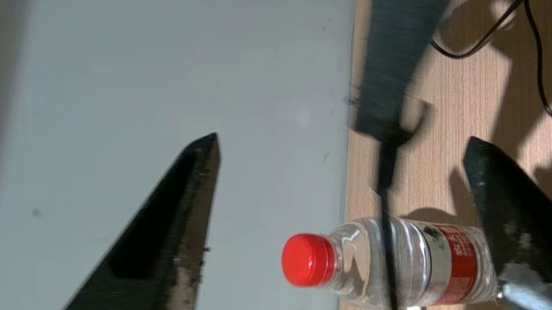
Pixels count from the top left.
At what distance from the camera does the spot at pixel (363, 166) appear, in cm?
It's about 56.5 centimeters away.
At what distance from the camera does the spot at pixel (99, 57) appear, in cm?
It's about 41.5 centimeters away.
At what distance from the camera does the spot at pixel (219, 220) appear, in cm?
It's about 46.4 centimeters away.
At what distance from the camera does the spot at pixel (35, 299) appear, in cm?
It's about 35.8 centimeters away.
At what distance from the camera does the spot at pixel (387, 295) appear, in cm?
It's about 29.1 centimeters away.
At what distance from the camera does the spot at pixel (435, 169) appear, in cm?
It's about 46.6 centimeters away.
